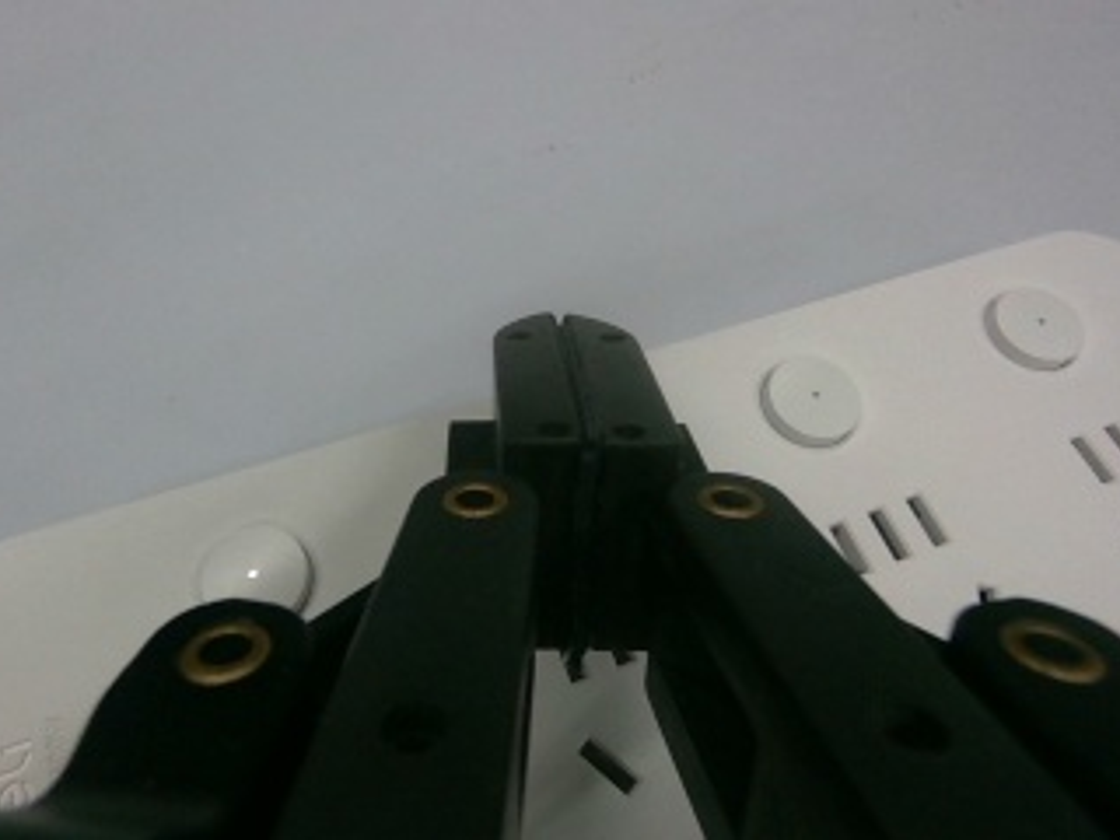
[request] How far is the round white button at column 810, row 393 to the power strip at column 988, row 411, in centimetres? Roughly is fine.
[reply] about 3 centimetres
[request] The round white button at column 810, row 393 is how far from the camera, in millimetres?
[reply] about 117 millimetres
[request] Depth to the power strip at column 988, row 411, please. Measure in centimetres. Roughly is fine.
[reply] about 12 centimetres
